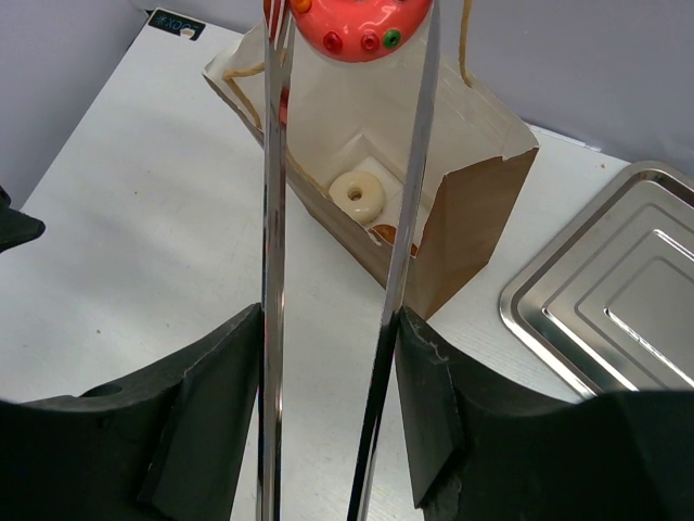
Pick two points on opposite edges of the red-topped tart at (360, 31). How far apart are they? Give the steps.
Real size ≈ 4.8 cm
Edge pixels: (299, 31), (415, 31)
Size in pixels = 415 - 299 = 116 px
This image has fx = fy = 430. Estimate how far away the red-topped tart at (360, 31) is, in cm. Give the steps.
Depth = focal length × real size / size in pixels = 430 × 4.8 / 116 = 17.8 cm
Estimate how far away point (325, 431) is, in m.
0.485
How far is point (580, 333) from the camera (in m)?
0.455
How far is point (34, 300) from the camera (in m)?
0.617
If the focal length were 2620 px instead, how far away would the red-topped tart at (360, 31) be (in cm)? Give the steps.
Depth = focal length × real size / size in pixels = 2620 × 4.8 / 116 = 108.4 cm
